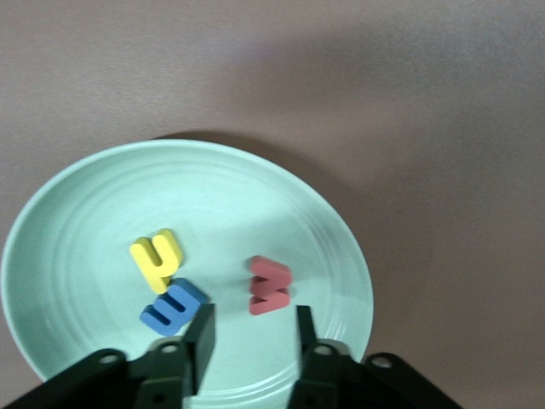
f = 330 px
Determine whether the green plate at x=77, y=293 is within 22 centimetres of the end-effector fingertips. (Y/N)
Y

